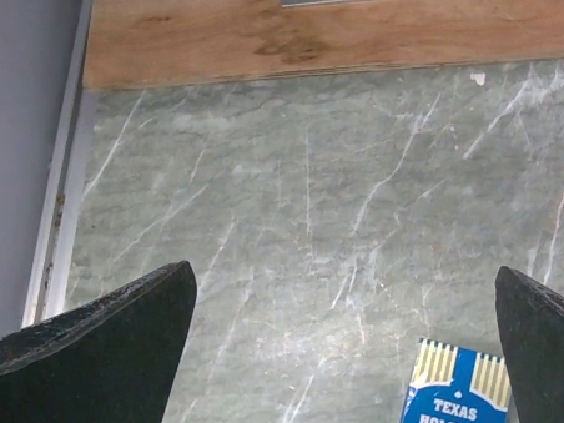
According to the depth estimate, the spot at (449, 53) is 412 millimeters from the camera.
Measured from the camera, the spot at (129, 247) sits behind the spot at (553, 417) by 350 millimeters.
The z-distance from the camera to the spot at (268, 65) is 447 millimeters.
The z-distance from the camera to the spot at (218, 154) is 450 millimeters.
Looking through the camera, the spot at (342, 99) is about 436 millimeters away.
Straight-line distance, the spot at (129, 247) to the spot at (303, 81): 193 millimeters.
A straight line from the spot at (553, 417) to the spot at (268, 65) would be 390 millimeters long.
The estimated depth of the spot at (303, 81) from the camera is 449 millimeters.
